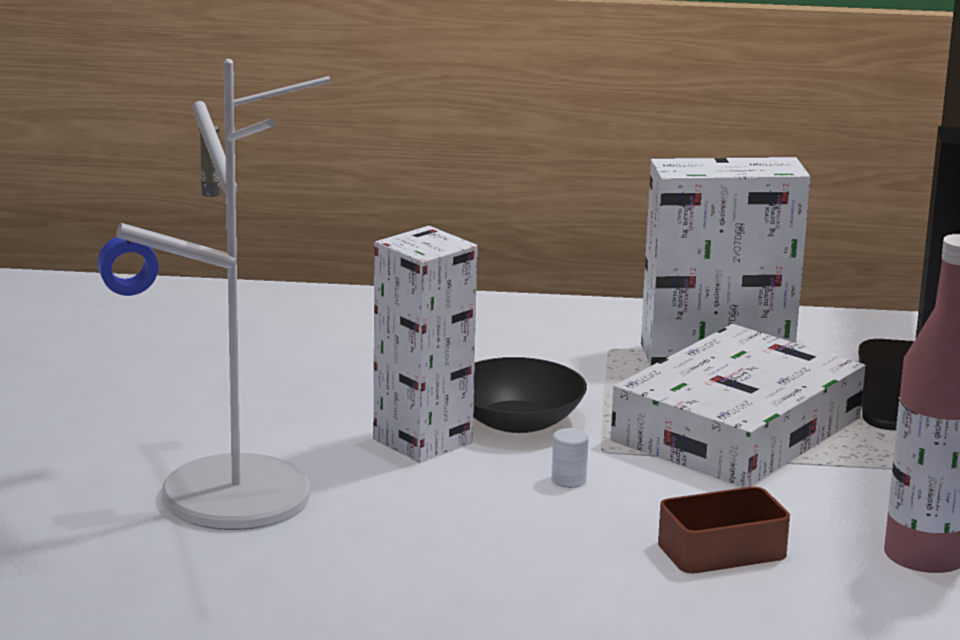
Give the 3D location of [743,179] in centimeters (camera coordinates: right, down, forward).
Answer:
(27.3, -14.5, 234.1)

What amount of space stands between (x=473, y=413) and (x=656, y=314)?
266 mm

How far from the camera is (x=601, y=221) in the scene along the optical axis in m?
2.727

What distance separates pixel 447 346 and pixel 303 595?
1.077ft

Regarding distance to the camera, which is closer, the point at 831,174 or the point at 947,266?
the point at 947,266

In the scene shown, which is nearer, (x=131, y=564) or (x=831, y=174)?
(x=131, y=564)

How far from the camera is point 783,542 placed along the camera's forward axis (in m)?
2.018

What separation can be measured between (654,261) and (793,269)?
5.82 inches

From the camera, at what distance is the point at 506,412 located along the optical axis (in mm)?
2208

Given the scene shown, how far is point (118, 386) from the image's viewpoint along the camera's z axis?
2336mm

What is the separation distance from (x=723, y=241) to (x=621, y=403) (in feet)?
0.817

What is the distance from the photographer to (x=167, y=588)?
1.951 meters

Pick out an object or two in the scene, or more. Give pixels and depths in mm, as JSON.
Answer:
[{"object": "bowl", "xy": [524, 393], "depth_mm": 2322}, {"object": "box", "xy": [722, 249], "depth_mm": 2369}]

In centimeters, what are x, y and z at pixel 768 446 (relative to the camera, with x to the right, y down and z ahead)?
(27.6, 12.1, 216.2)

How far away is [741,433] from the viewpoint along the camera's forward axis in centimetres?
213.4

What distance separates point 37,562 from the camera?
198.7cm

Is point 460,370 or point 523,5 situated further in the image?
point 523,5

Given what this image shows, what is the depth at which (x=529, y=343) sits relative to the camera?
246.7 centimetres
